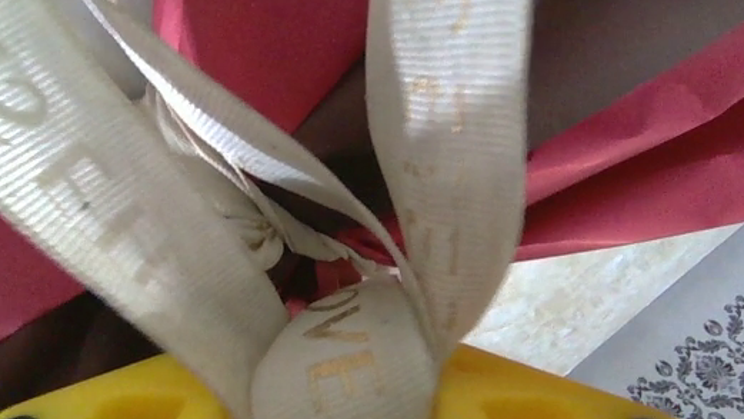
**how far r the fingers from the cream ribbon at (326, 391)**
2.5 centimeters

